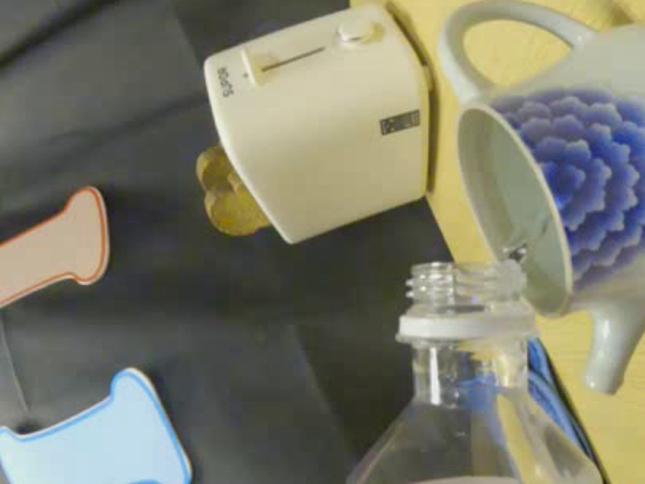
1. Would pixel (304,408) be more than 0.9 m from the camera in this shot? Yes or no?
No
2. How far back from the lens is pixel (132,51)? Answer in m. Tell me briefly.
It's about 0.491 m away.
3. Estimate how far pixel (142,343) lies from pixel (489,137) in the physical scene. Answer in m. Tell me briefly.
It's about 0.533 m.
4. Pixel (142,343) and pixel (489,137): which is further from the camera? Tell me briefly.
I think pixel (142,343).
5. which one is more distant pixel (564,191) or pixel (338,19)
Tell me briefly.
Pixel (338,19) is the farther one.
